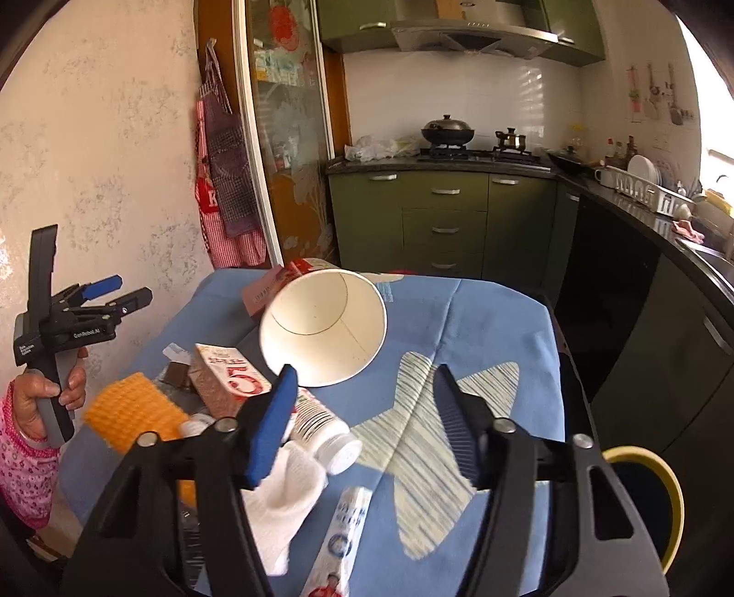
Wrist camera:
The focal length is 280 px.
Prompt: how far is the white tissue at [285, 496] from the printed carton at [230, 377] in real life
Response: Approx. 117 millimeters.

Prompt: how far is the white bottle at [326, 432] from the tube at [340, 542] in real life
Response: Approx. 95 millimeters.

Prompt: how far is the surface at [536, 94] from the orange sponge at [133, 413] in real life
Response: Approx. 2252 millimeters.

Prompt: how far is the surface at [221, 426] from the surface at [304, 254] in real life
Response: Approx. 1325 millimeters.

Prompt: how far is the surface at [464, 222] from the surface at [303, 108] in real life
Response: Approx. 1035 millimeters.

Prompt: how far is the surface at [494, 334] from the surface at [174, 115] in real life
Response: Approx. 1256 millimeters.

